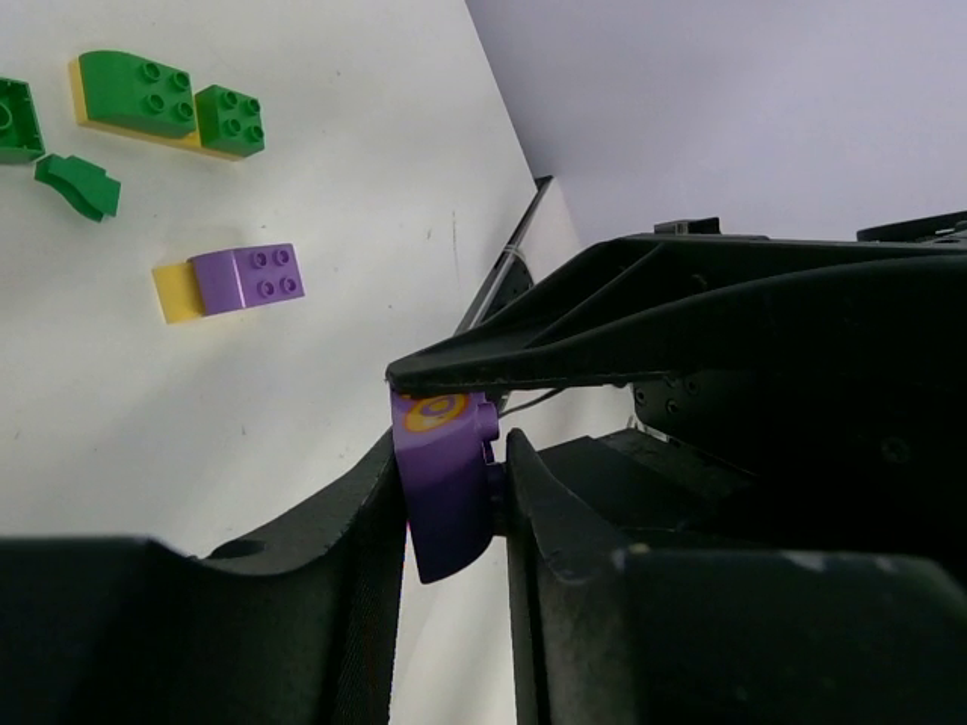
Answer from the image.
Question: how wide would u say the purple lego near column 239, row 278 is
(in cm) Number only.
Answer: 3.1

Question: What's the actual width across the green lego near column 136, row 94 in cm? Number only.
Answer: 3.5

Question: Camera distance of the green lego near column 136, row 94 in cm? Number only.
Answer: 29.7

